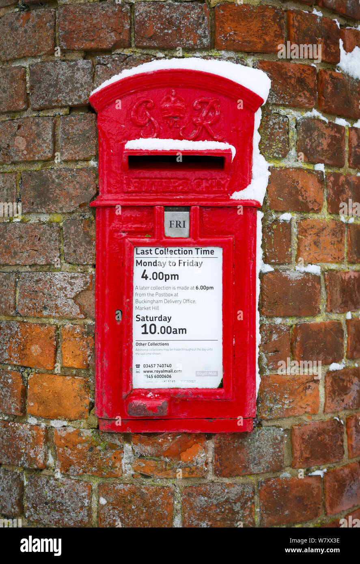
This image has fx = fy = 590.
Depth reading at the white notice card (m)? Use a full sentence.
In this image, the depth of the white notice card is roughly 0.83 meters.
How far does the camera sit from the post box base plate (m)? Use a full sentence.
The image puts the post box base plate at a depth of 0.84 meters.
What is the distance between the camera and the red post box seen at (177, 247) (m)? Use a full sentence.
The distance from the camera to the red post box seen at (177, 247) comes out to 0.83 meters.
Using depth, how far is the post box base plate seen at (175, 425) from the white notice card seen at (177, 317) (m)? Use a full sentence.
Between the post box base plate seen at (175, 425) and the white notice card seen at (177, 317), the distance is 0.15 meters.
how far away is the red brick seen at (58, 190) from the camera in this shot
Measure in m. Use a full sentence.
In this image, the depth of the red brick seen at (58, 190) is roughly 0.88 meters.
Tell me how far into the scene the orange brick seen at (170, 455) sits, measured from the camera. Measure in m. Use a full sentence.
Looking through the camera, the orange brick seen at (170, 455) is about 0.86 meters away.
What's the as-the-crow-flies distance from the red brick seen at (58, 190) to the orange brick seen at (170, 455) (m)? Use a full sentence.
The straight-line distance between the red brick seen at (58, 190) and the orange brick seen at (170, 455) is 0.43 meters.
